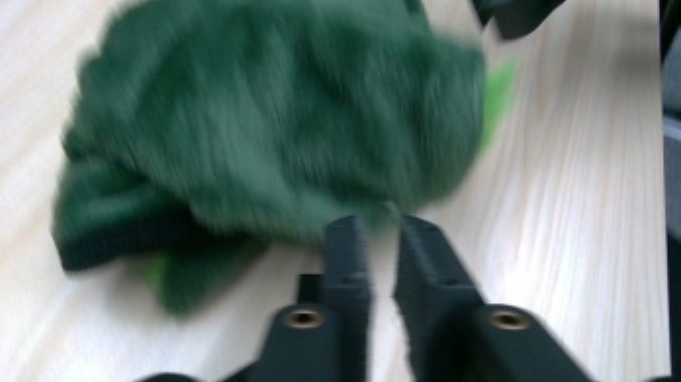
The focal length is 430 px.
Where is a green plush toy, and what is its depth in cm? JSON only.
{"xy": [280, 108], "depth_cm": 14.3}
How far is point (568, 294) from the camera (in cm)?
17.9
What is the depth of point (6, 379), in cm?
14.3
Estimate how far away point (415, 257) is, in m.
0.090
